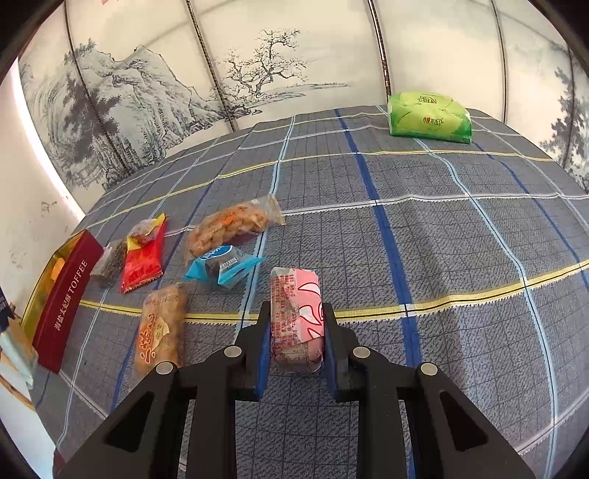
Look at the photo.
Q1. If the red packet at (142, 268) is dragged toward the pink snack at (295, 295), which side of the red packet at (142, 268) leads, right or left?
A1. Right.

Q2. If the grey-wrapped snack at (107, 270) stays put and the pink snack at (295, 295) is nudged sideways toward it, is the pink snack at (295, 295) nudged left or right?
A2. Left.

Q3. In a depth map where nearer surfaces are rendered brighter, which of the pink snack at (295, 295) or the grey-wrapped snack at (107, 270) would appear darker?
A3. The grey-wrapped snack.

